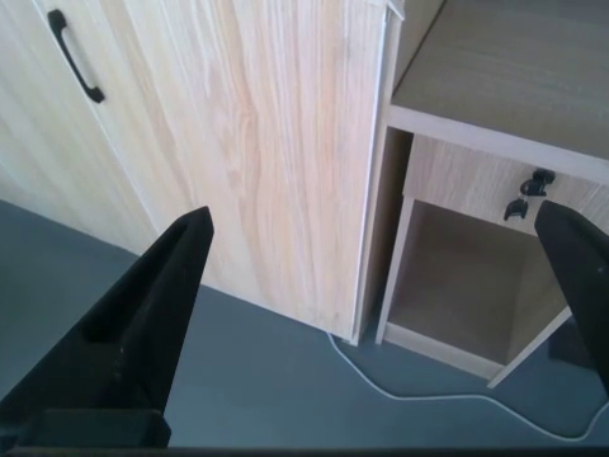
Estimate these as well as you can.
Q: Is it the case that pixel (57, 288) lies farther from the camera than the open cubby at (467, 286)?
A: Yes
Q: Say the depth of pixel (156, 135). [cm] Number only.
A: 61.4
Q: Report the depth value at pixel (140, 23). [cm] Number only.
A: 46.9
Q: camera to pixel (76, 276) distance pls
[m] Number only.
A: 1.189
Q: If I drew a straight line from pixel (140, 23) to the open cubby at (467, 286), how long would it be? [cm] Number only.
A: 77.6
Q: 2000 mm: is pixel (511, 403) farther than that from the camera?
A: No
